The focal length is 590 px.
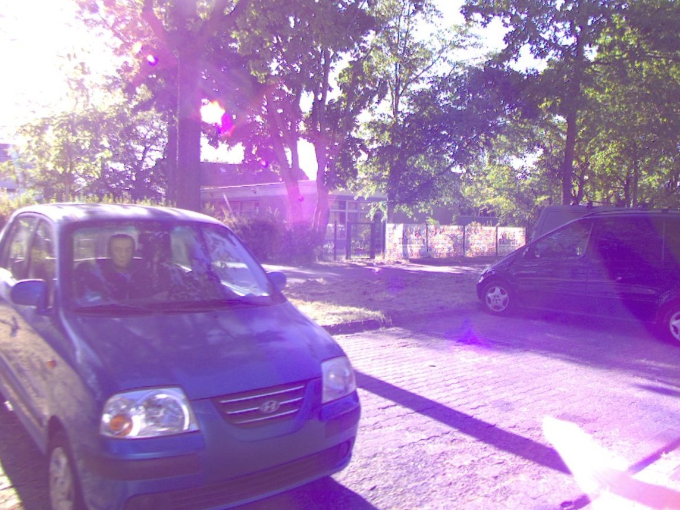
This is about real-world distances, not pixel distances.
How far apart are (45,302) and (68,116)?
11.8 m

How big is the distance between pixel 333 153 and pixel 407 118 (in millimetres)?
3690

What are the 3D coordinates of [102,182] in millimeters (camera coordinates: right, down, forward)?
(-14216, -4173, 35090)

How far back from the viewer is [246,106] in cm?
2186

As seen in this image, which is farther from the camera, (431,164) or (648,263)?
(431,164)

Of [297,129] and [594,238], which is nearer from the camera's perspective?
[594,238]

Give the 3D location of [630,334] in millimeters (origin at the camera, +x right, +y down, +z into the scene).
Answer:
(4168, 1090, 8528)

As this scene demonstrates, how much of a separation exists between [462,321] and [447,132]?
15629 millimetres

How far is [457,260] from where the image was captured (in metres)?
23.2

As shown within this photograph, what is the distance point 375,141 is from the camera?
25.0m

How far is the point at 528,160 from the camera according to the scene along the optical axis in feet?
99.5

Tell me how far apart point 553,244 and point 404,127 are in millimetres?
14725

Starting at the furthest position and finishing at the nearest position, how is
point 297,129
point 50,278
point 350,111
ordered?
point 297,129, point 350,111, point 50,278

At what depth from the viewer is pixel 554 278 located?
9.28 meters

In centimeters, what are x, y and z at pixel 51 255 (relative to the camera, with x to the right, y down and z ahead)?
(-189, 0, 388)

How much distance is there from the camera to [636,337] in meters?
8.26

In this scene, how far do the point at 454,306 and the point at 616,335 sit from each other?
2.51 meters

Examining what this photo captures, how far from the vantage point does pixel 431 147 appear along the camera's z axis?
81.7ft

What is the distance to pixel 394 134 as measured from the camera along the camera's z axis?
23.6 metres

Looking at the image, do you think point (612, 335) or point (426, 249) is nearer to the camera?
point (612, 335)

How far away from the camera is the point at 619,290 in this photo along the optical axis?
338 inches

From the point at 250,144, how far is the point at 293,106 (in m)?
2.54

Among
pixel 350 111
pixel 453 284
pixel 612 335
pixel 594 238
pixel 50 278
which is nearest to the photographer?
pixel 50 278
